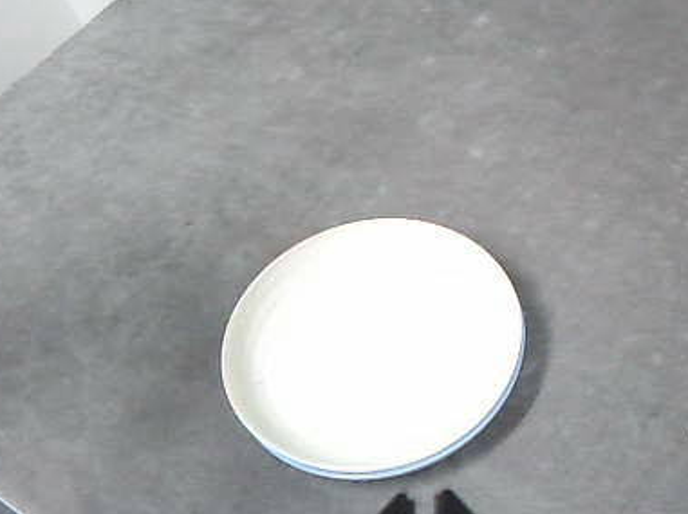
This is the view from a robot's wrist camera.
> The white plate width?
A. 20cm B. 14cm C. 7cm D. 10cm
A. 20cm
> Need depth of the white plate from the camera.
A. 6cm B. 27cm C. 56cm D. 13cm
C. 56cm
